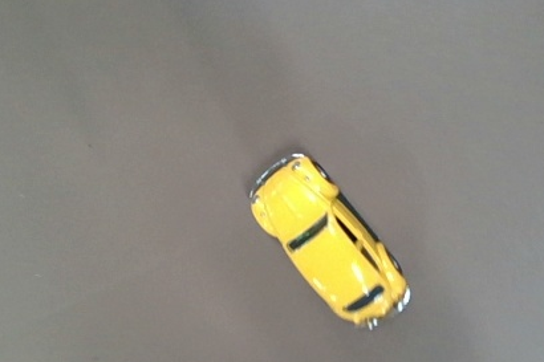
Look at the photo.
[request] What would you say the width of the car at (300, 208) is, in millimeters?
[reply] 49 millimeters
